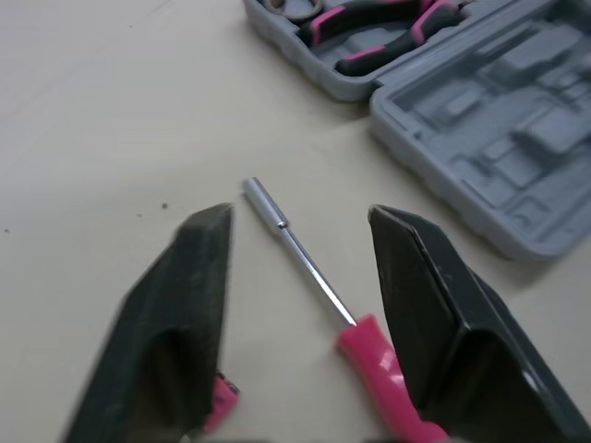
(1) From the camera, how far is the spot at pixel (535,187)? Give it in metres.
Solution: 0.197 m
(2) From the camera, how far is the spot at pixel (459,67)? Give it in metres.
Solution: 0.231 m
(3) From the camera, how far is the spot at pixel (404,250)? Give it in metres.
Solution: 0.075 m
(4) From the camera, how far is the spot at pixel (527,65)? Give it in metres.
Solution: 0.232 m
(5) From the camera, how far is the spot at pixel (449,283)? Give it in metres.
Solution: 0.062 m
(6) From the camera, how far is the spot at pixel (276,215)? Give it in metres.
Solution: 0.202 m
